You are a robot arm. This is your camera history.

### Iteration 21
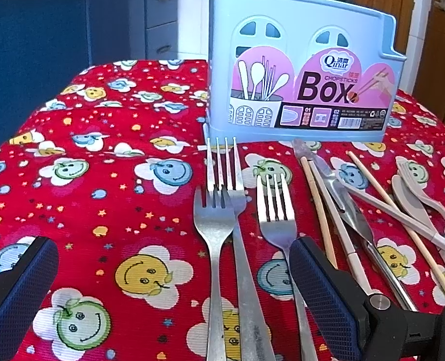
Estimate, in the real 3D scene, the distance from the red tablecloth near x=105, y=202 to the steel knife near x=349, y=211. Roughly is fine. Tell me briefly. The distance is about 16 cm.
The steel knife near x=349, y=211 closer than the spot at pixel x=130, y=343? No
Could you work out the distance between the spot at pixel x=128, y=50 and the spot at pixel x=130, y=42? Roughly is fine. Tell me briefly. Best guess: 3 cm.
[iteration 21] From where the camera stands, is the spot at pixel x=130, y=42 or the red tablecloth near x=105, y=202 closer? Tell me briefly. The red tablecloth near x=105, y=202, it seems.
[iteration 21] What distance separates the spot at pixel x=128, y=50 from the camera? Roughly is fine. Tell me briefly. Maybe 93 cm.

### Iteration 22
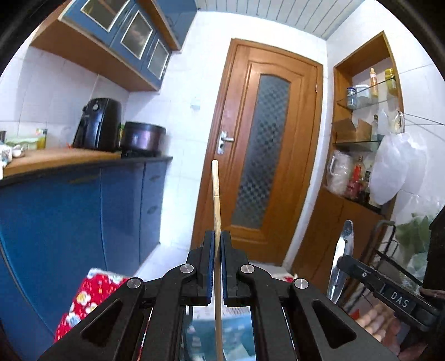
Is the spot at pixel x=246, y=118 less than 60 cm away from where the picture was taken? No
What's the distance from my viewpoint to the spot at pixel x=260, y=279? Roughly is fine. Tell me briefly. 7 cm, roughly.
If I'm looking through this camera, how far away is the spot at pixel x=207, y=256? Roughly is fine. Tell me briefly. About 9 cm.
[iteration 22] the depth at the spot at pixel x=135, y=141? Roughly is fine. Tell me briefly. The spot at pixel x=135, y=141 sits about 98 cm away.
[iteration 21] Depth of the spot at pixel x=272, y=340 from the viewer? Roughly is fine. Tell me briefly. It's roughly 13 cm from the lens.
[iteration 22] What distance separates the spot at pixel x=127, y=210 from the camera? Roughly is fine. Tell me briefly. The depth is 81 cm.
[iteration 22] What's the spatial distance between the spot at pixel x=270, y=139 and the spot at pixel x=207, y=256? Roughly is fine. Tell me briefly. Estimated: 131 cm.
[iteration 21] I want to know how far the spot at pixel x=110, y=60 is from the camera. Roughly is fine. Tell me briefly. Looks like 84 cm.
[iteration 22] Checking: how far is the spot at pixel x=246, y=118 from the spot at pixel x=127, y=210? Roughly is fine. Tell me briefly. It's about 105 cm.
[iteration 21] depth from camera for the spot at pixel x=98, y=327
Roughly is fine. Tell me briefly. About 12 cm from the camera.
